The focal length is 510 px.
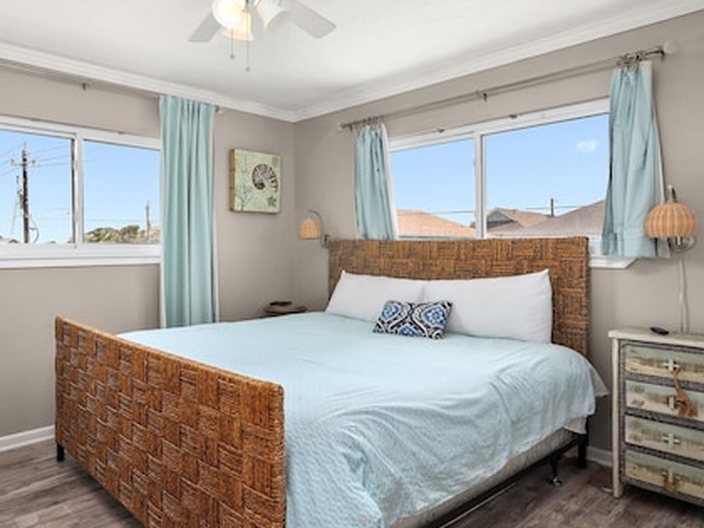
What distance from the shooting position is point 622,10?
2.92 m

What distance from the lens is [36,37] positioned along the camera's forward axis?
9.13 feet

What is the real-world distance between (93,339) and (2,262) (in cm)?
114

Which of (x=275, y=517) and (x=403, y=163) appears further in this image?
(x=403, y=163)

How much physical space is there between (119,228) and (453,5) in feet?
8.57

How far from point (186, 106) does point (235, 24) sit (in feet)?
6.29

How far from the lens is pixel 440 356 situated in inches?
102

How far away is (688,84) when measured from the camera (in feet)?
9.36

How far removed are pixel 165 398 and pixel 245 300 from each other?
2.50 metres

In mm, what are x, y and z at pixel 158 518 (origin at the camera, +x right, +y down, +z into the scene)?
(-762, 996, 1951)

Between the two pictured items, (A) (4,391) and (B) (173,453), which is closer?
(B) (173,453)

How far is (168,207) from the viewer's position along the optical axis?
12.0 ft

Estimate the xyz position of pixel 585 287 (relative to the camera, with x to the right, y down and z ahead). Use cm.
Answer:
(132, 13, 316)

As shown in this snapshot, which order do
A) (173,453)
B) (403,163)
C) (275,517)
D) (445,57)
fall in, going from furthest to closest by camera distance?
(403,163) > (445,57) > (173,453) > (275,517)

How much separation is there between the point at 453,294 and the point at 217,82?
91.4 inches

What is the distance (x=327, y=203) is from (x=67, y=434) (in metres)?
2.70

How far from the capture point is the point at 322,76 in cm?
378

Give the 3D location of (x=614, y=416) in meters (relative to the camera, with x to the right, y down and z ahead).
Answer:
(1.28, 0.75, 2.77)

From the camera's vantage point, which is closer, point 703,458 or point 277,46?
point 703,458

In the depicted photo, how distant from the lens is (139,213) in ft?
12.1

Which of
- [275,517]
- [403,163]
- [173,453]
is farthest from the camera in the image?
[403,163]

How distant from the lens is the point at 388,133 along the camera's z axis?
4.10 meters

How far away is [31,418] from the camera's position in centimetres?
309
